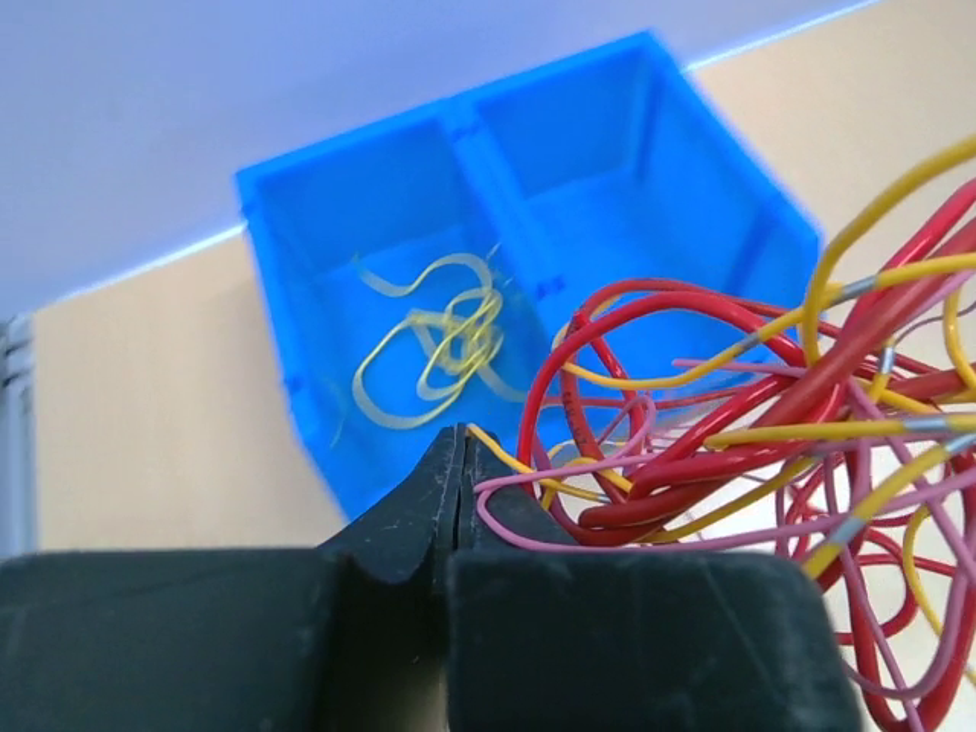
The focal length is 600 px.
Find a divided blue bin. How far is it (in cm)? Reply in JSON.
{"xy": [587, 163], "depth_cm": 48.2}
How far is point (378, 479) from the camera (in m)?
0.389
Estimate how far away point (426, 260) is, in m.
0.475
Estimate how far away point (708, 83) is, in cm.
54.0
